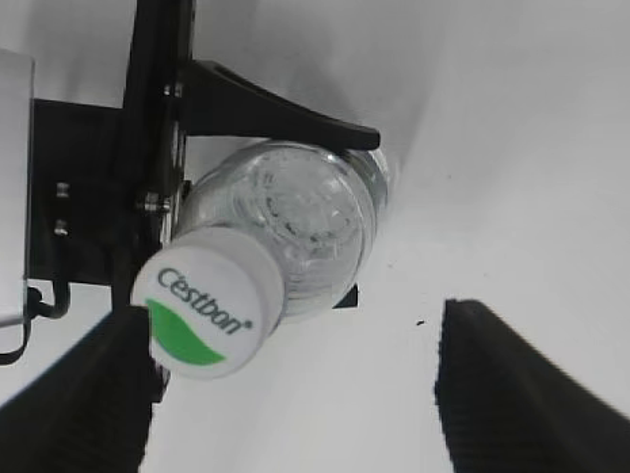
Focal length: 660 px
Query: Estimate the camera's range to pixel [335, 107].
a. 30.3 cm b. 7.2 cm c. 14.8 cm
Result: a
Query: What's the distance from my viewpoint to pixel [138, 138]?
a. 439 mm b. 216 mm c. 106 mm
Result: b
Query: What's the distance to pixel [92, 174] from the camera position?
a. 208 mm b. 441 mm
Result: a
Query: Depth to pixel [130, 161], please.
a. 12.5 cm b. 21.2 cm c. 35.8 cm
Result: b
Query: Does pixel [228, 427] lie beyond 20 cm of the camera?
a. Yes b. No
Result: a
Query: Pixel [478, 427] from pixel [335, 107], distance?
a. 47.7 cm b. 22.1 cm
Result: b
